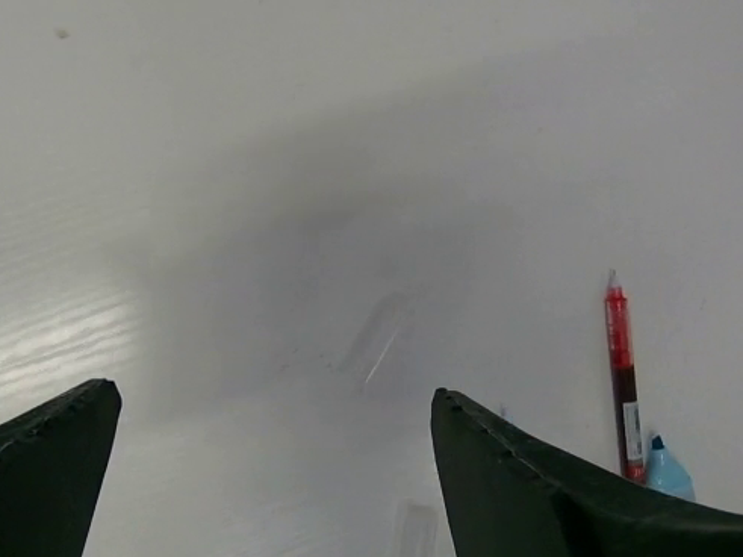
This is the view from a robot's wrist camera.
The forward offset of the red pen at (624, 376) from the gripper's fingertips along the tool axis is 9 cm.
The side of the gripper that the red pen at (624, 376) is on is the right.
